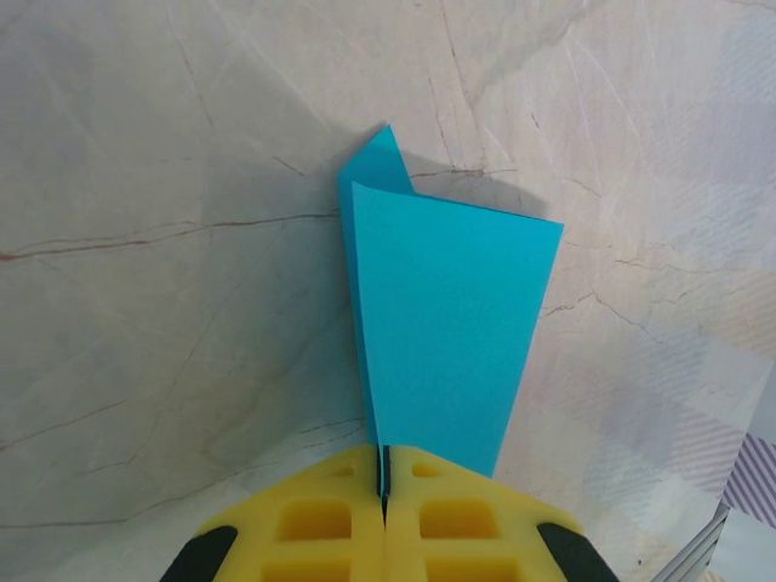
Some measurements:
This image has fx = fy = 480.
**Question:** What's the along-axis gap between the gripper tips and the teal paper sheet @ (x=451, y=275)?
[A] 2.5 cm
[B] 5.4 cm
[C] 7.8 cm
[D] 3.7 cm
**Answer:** D

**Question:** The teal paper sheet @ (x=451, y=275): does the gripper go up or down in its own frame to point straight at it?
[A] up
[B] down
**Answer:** A

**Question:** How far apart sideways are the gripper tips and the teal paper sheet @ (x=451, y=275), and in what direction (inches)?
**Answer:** right 0.6 in

